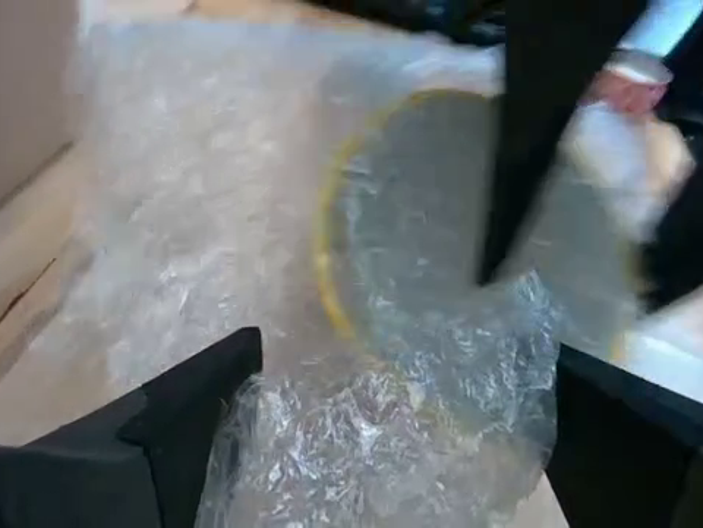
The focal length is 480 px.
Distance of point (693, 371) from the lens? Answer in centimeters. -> I'd estimate 25 cm.
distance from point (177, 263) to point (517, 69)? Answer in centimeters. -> About 18 cm.
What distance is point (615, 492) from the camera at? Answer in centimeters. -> Roughly 7 cm.
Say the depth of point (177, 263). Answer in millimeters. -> Point (177, 263) sits about 226 mm away.
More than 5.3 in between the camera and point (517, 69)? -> Nope
